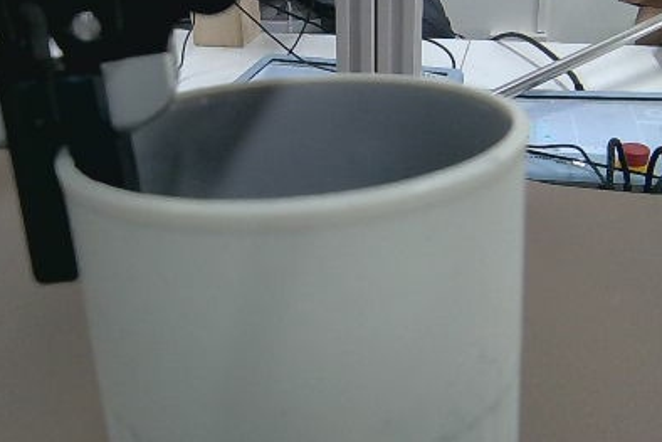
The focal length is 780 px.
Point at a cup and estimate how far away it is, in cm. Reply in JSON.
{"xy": [306, 321], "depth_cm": 11.8}
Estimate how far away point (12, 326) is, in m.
0.494
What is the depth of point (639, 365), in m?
0.428
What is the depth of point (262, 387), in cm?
12.2
